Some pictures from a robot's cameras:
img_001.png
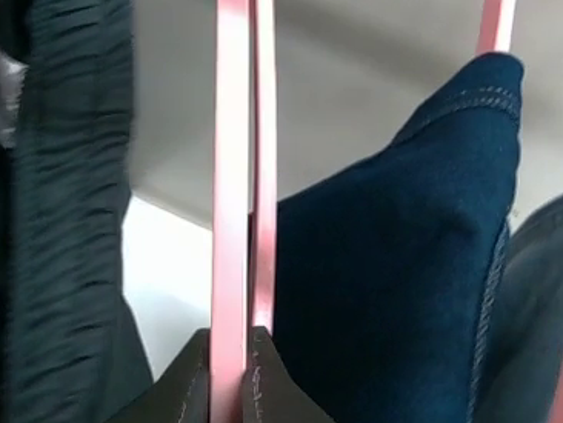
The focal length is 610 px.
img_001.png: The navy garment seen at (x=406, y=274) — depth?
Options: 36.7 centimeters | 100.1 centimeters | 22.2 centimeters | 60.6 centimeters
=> 22.2 centimeters
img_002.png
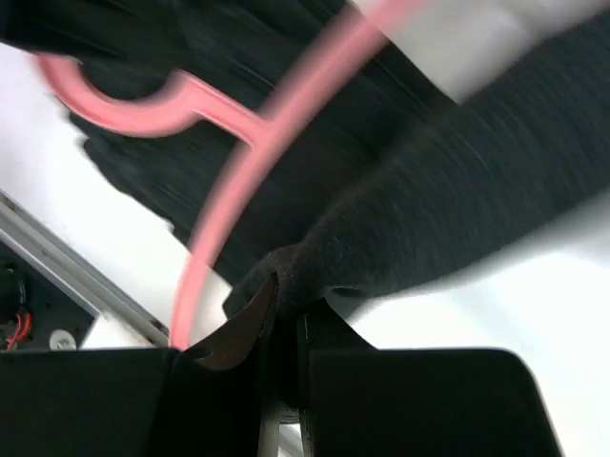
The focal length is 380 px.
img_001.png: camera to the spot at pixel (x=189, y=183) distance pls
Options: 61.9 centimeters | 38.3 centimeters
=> 61.9 centimeters
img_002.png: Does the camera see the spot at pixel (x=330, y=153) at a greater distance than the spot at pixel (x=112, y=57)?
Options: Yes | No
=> Yes
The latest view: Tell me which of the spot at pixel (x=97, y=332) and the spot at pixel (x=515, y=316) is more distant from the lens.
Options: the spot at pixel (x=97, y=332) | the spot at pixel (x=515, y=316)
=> the spot at pixel (x=97, y=332)
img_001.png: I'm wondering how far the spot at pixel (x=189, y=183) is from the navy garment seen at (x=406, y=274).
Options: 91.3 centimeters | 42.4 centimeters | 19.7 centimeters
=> 42.4 centimeters
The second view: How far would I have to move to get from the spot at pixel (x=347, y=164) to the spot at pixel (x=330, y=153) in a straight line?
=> 1.5 centimeters
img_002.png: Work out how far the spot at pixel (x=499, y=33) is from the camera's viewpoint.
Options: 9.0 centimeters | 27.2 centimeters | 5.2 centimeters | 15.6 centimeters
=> 27.2 centimeters
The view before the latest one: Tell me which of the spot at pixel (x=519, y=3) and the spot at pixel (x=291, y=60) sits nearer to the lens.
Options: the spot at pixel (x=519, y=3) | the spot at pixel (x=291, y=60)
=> the spot at pixel (x=519, y=3)
